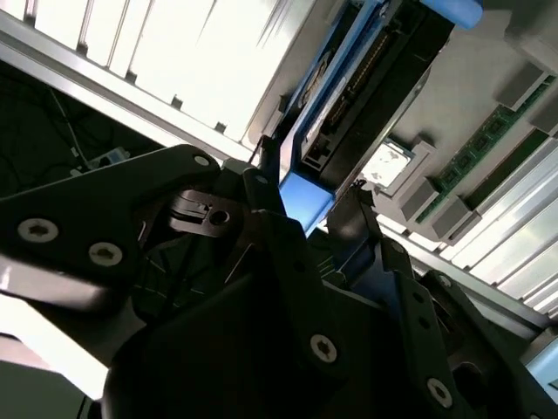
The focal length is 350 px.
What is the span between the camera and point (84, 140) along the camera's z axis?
1152 millimetres

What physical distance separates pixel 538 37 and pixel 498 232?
0.825 ft

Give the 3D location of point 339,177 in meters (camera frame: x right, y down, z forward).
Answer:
(0.024, -0.012, 0.134)

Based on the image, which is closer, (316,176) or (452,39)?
(316,176)

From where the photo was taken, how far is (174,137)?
0.292m

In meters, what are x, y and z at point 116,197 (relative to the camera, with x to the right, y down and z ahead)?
(-0.037, -0.002, 0.079)

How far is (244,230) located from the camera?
10.1cm

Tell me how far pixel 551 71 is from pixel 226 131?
21.8 cm

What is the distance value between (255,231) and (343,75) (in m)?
0.073

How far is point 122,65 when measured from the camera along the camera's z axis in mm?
264

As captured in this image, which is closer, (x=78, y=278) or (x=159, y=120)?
(x=78, y=278)

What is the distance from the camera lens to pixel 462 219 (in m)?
0.282

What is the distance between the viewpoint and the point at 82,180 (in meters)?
0.079

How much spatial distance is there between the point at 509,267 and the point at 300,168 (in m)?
0.313

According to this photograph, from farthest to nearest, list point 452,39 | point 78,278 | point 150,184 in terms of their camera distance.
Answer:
point 452,39, point 150,184, point 78,278

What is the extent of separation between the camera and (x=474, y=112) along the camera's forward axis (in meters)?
0.261

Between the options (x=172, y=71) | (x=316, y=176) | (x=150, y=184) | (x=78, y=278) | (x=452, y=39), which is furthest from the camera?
(x=172, y=71)

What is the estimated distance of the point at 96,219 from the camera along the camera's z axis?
0.233 feet

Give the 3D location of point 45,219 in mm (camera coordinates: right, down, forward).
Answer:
(-45, 2, 66)

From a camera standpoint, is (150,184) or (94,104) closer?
(150,184)

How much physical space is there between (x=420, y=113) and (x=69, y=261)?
26.4 centimetres

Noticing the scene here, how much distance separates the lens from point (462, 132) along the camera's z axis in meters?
0.270
